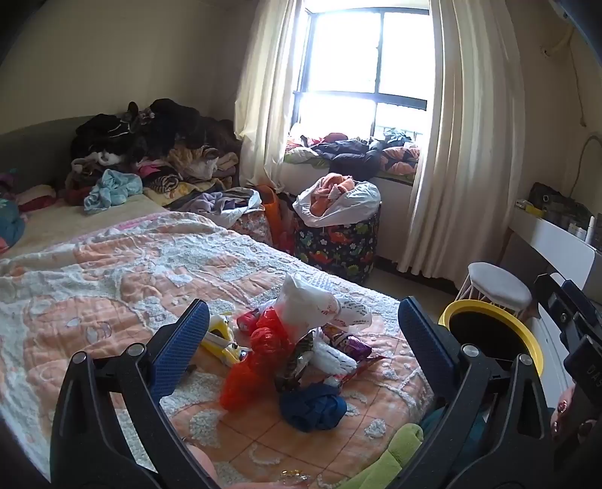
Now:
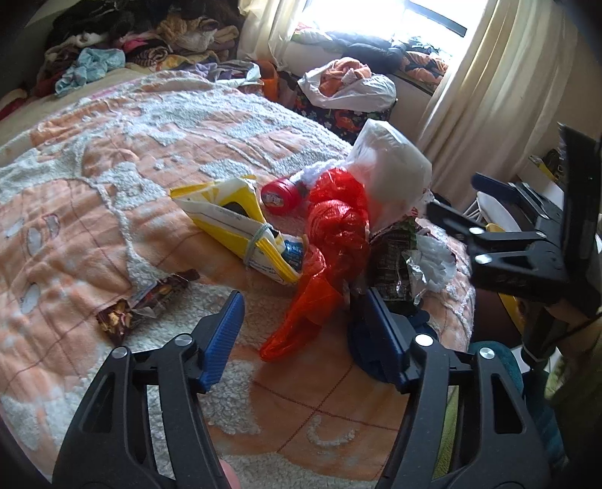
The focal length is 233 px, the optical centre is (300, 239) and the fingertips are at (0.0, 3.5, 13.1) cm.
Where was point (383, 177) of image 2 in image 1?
[289, 311]
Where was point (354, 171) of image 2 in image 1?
[276, 309]
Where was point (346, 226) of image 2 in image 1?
[262, 341]
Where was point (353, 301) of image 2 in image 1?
[275, 381]
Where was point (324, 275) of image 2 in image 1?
[246, 365]
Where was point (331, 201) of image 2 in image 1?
[262, 327]
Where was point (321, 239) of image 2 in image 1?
[252, 349]
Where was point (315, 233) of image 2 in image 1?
[251, 346]
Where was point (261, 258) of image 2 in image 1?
[228, 359]
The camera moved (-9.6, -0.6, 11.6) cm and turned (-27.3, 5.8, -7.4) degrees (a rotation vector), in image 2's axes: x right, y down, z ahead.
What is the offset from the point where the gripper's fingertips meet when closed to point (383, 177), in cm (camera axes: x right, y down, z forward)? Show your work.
Match in image 1: (289, 311)
Lens distortion: small
With the camera's turn undone = (289, 311) rotated by (27.3, -5.8, 7.4) degrees = (264, 194)
Disparity in x = 264 − 383 = -119 px
Pixels from centre = 264 − 300 = -36 px
Depth = (focal length × move right − pixels from centre × move ahead) ÷ disparity = (233 × (-9.6) − (-36) × 11.6) ÷ (-119) = (-2236.8 − (-417.6)) ÷ (-119) = -1819.2 ÷ (-119) = 15.3 cm
Right of the camera ≈ 5.9 cm
Down from the camera ≈ -4.4 cm
Offset = (right, down, depth) − fingertips = (5.9, -4.4, 15.3) − (0.0, 3.5, 13.1) = (5.9, -7.9, 2.2) cm
Would closing now pinch that exact spot? no
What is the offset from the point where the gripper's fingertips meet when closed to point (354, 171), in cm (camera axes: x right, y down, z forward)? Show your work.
Match in image 1: (276, 309)
Lens distortion: small
With the camera's turn undone = (276, 309) rotated by (27.3, -5.8, 7.4) degrees = (251, 191)
Disparity in x = 251 − 354 = -103 px
Pixels from centre = 251 − 300 = -49 px
Depth = (focal length × move right − pixels from centre × move ahead) ÷ disparity = (233 × (-9.6) − (-49) × 11.6) ÷ (-103) = (-2236.8 − (-568.4)) ÷ (-103) = -1668.4 ÷ (-103) = 16.2 cm
Right of the camera ≈ 3.9 cm
Down from the camera ≈ -5.0 cm
Offset = (right, down, depth) − fingertips = (3.9, -5.0, 16.2) − (0.0, 3.5, 13.1) = (3.9, -8.5, 3.1) cm
Would closing now pinch that exact spot? no
